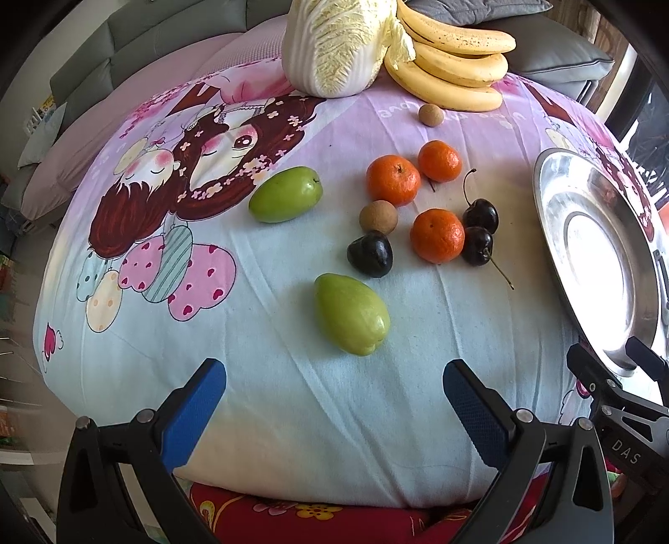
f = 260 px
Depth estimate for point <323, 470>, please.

129 mm

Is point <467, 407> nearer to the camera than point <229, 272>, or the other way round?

point <467, 407>

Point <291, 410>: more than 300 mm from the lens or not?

no

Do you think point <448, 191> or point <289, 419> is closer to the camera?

point <289, 419>

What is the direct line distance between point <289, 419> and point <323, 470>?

40 mm

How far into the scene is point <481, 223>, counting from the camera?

159 mm

